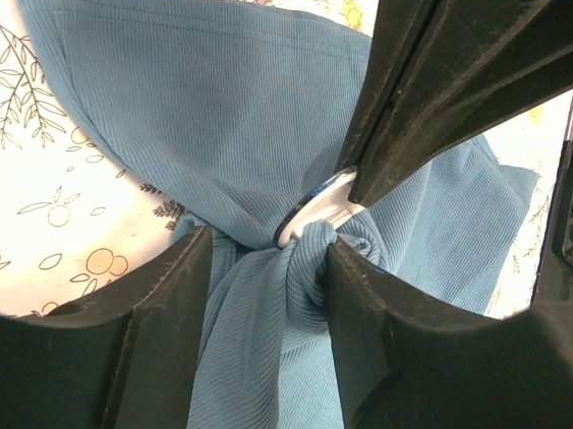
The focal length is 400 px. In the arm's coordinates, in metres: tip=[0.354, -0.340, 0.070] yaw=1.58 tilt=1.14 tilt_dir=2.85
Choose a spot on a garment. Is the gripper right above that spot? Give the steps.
Garment: at (131, 57)
Spot straight below the gripper: (264, 236)
Error right in the picture ≈ -0.043 m
Error up in the picture ≈ 0.080 m
Picture right, in the arm's axes = (cos(yaw), sin(yaw)) = (cos(1.58), sin(1.58)) = (-0.009, 1.000)
Picture up, in the arm's axes = (-sin(yaw), cos(yaw)) = (-1.000, -0.009)
Move = error right × picture right + error up × picture up = -0.043 × (-0.009, 1.000) + 0.080 × (-1.000, -0.009) = (-0.080, -0.044) m
Target = tip + move = (0.354, -0.340) + (-0.080, -0.044) = (0.274, -0.384) m
Length of the move = √((-0.080)² + (-0.044)²) = 0.091 m
Lined up (within 0.02 m)? 0.091 ≥ 0.02, so no
